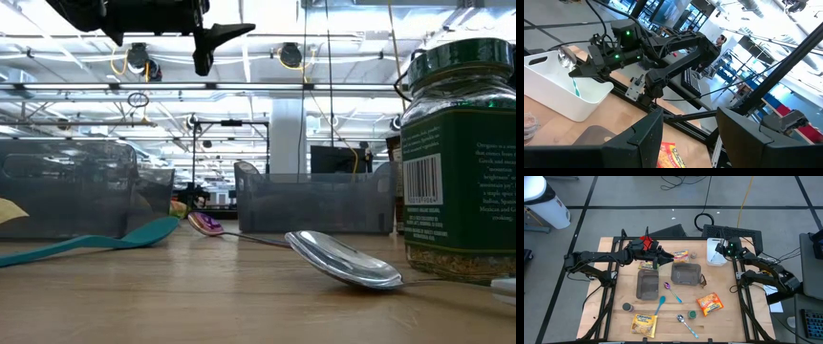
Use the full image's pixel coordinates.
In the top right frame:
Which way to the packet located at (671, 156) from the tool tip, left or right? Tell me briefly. Relative to the gripper, the packet located at (671, 156) is on the left.
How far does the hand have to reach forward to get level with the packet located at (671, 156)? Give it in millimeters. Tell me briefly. The axial distance from the jaws to the packet located at (671, 156) is 264 mm.
